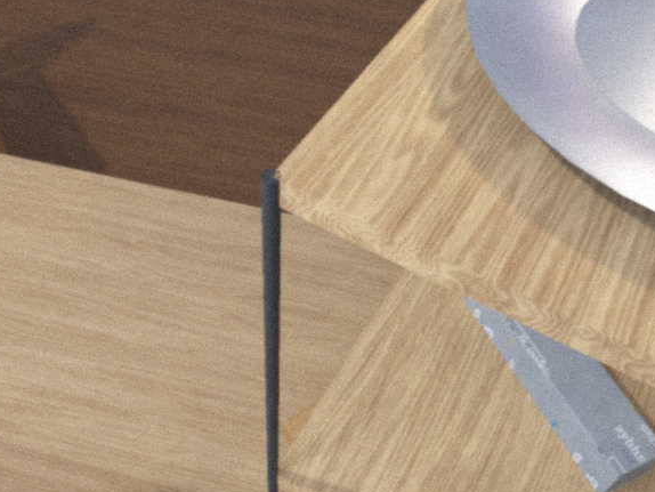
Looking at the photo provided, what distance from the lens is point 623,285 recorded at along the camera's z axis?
0.857 feet

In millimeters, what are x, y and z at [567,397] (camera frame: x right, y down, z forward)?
(173, 109, 530)

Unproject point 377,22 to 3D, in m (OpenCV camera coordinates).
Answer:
(0.163, -0.734, 2.411)

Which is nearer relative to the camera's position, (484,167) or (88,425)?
(484,167)

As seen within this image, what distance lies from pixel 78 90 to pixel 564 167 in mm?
2043

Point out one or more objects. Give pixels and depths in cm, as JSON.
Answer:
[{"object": "box", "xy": [576, 402], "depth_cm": 52.8}]

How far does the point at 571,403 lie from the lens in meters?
0.527

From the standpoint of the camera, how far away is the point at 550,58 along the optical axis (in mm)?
324

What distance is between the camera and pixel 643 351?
9.64 inches

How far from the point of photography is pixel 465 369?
583mm

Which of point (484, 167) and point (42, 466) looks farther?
point (42, 466)

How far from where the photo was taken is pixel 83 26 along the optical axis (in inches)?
90.85

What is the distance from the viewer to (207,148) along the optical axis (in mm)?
2008

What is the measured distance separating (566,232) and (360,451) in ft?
1.020

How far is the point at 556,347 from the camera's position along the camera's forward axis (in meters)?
0.555

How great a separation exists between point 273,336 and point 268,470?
182mm

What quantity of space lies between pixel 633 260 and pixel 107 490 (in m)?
0.716
